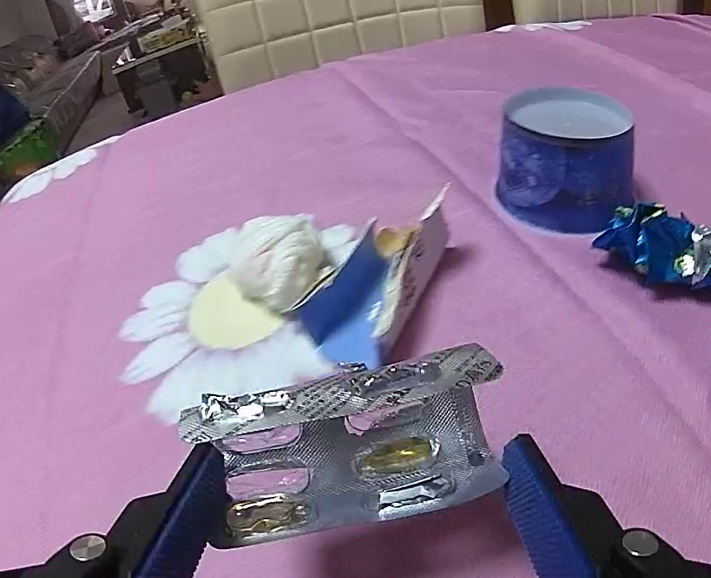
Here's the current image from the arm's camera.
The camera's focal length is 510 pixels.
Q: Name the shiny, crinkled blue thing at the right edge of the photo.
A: A crumpled foil wrapper
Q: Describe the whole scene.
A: A gripper holds a partly used silver blister pack above a table covered with a pink cloth printed with white flowers. On the table are a crumpled white wad, an open blue and white carton, a round blue tub and a crumpled blue foil wrapper. A pale padded chair back and part of a cluttered room show in the background.
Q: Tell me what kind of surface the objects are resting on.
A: A table with a pink floral cloth
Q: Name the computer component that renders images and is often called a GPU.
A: Graphics processing unit
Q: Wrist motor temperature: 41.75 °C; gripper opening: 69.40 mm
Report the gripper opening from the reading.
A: 69.40 mm
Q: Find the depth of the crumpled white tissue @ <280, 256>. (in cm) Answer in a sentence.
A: From the look of it, the crumpled white tissue @ <280, 256> is 22.3 cm from the camera.
